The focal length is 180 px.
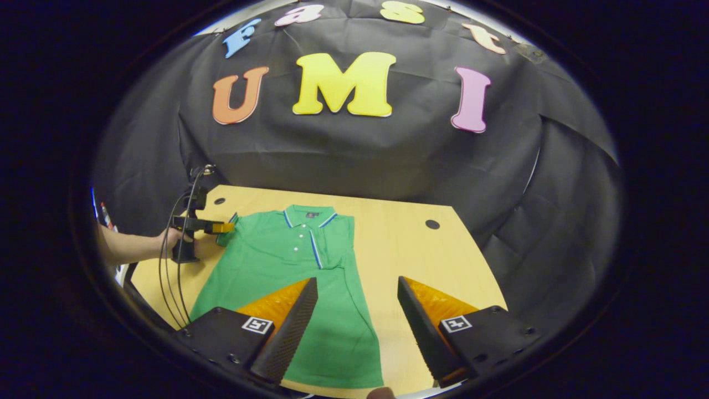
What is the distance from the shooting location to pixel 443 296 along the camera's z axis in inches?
3.89

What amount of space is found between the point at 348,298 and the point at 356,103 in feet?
2.08

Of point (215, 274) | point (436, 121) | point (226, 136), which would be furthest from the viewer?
point (226, 136)

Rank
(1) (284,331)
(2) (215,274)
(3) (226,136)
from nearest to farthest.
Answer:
(1) (284,331) < (2) (215,274) < (3) (226,136)

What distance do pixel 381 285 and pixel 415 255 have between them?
0.473ft

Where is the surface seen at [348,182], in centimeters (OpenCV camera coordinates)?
(-2.5, -9.5, 68.3)

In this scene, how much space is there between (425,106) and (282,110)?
509 millimetres

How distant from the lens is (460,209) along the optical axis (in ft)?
2.29

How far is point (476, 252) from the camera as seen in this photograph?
1.461ft

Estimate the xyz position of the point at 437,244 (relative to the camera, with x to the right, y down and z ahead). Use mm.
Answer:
(249, 139, 487)

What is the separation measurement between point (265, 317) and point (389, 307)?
1.018 ft

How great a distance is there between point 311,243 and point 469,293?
44.6 centimetres

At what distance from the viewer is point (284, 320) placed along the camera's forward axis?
7.5cm

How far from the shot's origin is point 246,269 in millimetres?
346

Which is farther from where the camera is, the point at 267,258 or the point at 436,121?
the point at 436,121

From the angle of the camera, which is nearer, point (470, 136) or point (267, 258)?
point (267, 258)

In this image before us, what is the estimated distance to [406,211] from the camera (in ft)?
2.13

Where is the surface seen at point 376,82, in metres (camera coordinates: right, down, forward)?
(0.071, -0.463, 0.458)

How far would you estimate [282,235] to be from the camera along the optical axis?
1.536ft

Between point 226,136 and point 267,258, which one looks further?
point 226,136

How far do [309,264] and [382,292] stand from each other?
0.607ft

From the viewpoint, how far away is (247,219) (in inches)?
20.00

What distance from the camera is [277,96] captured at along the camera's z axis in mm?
499
